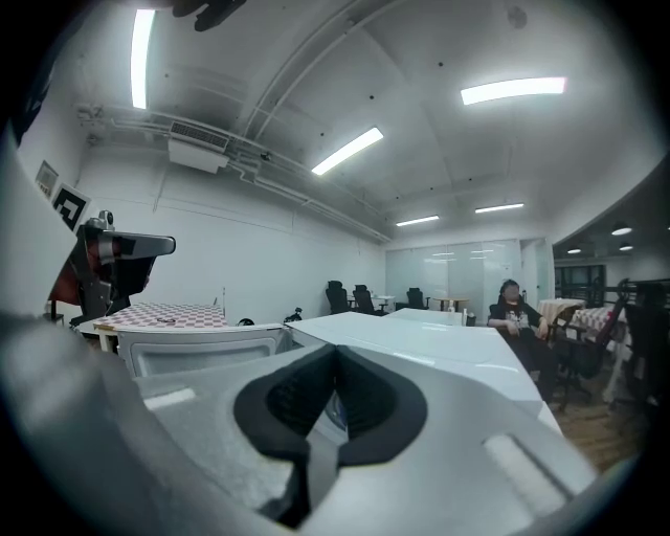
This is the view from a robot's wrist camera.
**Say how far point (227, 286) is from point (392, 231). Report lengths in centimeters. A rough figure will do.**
Looks like 593 centimeters.

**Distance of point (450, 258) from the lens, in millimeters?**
4527 millimeters.

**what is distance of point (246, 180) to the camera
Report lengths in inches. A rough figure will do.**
96 inches.

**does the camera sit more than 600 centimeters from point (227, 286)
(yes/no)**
No

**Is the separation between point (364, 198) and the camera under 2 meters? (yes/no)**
No

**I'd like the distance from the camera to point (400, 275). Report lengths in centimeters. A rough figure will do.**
The camera is 582 centimeters from point (400, 275).

